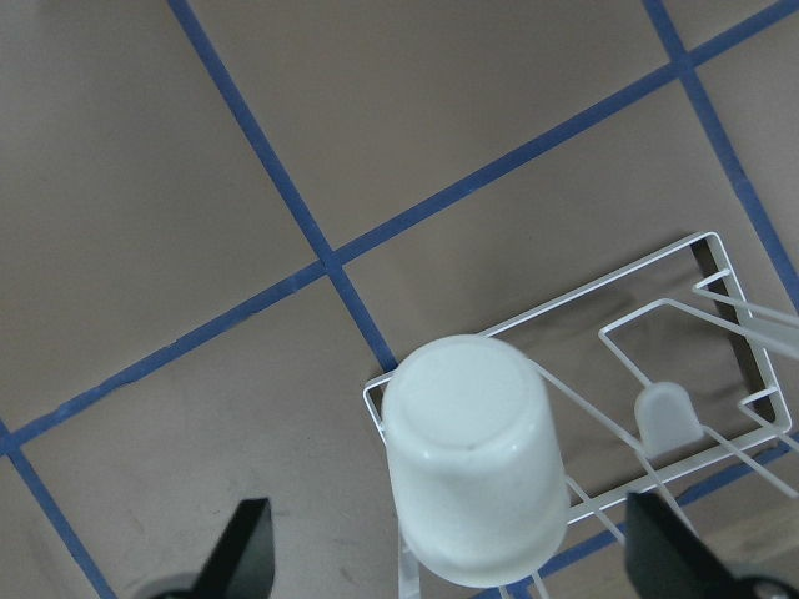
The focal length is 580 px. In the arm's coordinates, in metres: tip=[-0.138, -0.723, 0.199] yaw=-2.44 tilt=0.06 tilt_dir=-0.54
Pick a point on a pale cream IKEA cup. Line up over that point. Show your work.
Pale cream IKEA cup: at (476, 467)
Where the gripper would land: (439, 462)
Error right in the picture ≈ 0.013 m
Error up in the picture ≈ -0.002 m
Picture right, in the arm's axes = (cos(yaw), sin(yaw)) = (cos(-2.44), sin(-2.44)) = (-0.764, -0.645)
Picture up, in the arm's axes = (-sin(yaw), cos(yaw)) = (0.645, -0.764)
Move = error right · picture right + error up · picture up = 0.013 · (-0.764, -0.645) + (-0.002) · (0.645, -0.764) = (-0.011, -0.007) m
New position = tip + move = (-0.138, -0.723) + (-0.011, -0.007) = (-0.149, -0.730) m
Distance to move = √((-0.011)² + (-0.007)²) = 0.013 m
Lined up before the move (within 0.02 m)? 0.013 < 0.02, so yes
